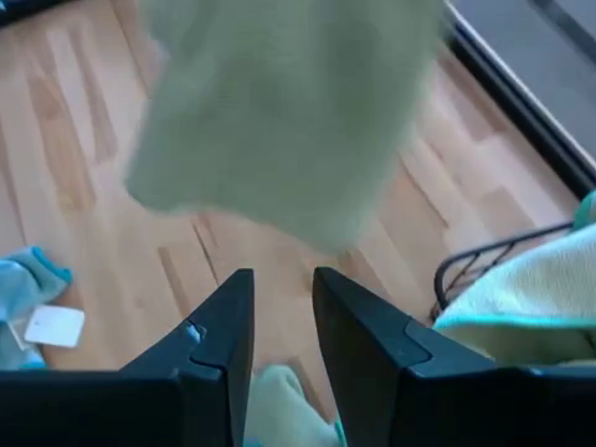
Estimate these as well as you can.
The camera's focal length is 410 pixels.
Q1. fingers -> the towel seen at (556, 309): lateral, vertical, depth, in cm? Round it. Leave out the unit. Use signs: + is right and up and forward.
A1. [16, -7, 10]

